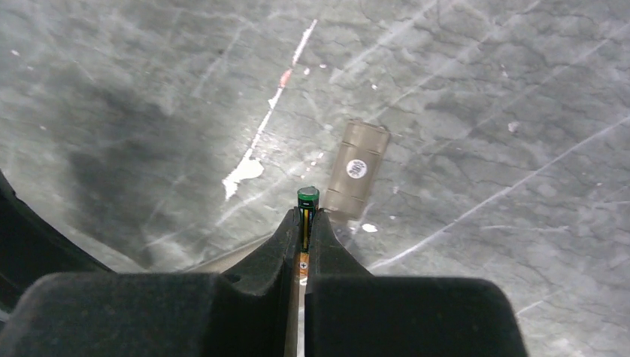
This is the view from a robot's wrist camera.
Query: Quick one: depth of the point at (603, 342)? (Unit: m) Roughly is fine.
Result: around 0.20 metres
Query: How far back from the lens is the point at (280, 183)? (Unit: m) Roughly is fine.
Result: around 0.20 metres
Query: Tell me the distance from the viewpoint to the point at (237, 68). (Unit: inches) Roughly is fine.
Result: around 7 inches
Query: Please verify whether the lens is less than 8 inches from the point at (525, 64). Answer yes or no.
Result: yes
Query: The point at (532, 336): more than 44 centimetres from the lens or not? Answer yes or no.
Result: no
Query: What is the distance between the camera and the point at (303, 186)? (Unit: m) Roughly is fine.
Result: around 0.19 metres
